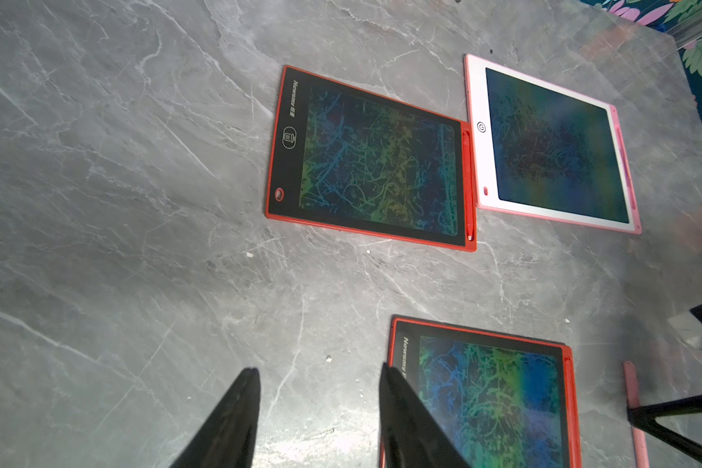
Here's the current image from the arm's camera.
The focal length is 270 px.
How far must the arm move sideways so the gripper is aligned with the red pen near (x=469, y=187) (centimeters)? Don't use digits.
right: sixteen centimetres

how far is the red pen near (x=469, y=187) in front of gripper along the direction its pointing
Answer in centimeters. Don't use digits.
twenty-two centimetres

